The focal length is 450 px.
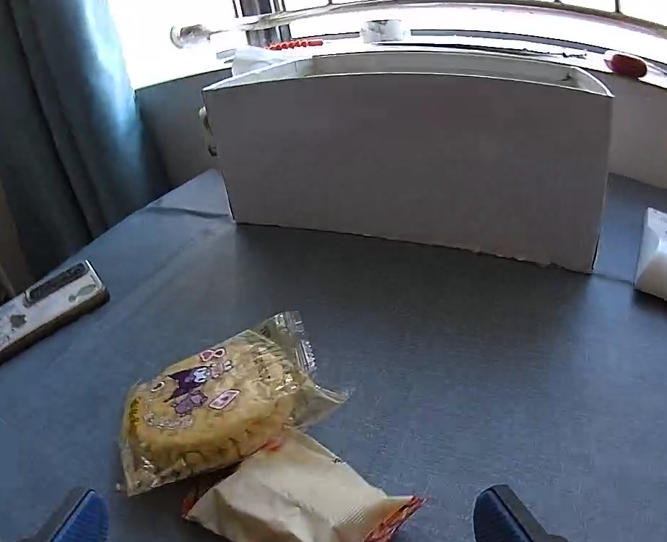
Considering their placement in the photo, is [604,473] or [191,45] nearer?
[604,473]

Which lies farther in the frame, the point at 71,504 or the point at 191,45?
the point at 191,45

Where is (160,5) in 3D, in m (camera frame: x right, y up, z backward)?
(-0.343, 0.600, -0.791)

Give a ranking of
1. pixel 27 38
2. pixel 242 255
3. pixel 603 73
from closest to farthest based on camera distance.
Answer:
pixel 242 255
pixel 603 73
pixel 27 38

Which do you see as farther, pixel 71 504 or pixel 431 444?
pixel 431 444

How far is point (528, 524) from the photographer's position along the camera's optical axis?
0.077 m

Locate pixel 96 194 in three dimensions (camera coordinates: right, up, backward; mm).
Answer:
(-410, 153, -703)

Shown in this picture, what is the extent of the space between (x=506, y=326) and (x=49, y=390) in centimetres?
26.7

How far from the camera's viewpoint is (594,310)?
233mm

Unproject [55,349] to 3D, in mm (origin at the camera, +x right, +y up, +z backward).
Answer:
(-186, -46, -255)

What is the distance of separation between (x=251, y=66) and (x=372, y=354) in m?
0.490

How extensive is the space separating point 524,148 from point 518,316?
10.1 cm

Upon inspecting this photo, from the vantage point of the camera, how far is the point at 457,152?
266 mm

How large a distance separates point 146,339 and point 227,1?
1031 millimetres

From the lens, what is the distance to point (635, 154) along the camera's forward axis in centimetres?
41.7

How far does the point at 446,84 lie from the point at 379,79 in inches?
1.63

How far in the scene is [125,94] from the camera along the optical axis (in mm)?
664

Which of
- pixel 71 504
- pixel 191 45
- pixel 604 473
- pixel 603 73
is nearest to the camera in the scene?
pixel 71 504

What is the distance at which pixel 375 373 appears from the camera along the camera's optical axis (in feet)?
0.684

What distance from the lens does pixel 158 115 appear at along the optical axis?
726 millimetres

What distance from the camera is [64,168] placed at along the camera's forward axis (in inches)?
26.81

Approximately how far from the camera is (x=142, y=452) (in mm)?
152

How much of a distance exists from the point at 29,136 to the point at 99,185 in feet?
0.584
